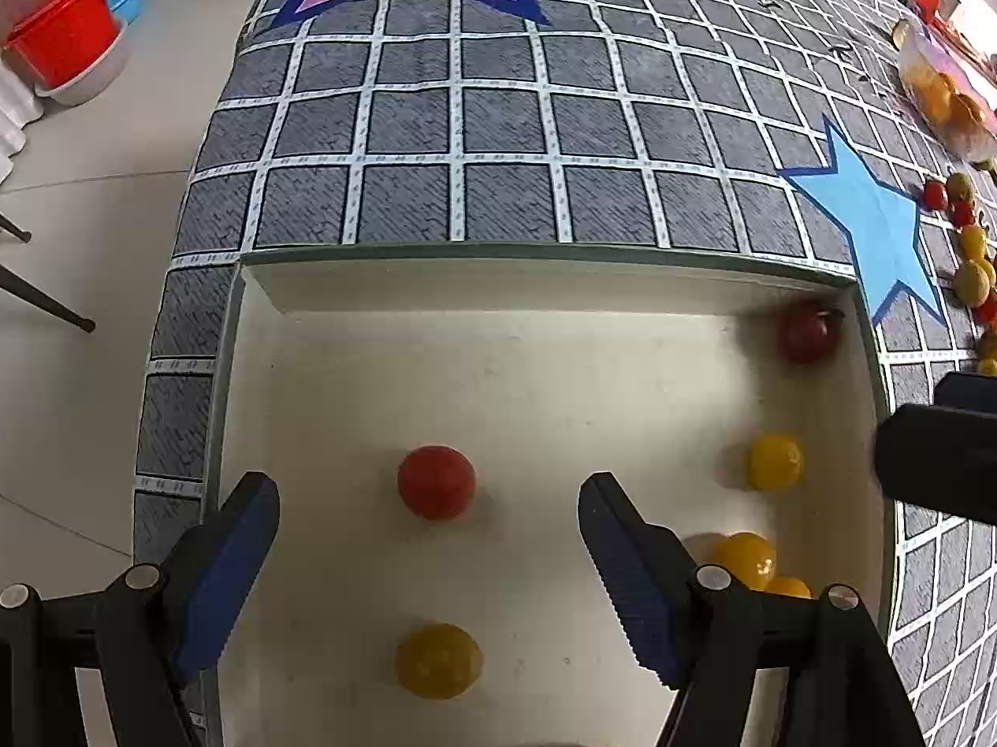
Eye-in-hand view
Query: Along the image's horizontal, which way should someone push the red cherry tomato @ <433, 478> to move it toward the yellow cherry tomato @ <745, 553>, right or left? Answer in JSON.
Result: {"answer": "right"}
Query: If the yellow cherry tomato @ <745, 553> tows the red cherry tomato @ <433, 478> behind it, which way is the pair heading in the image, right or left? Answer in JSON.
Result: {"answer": "right"}
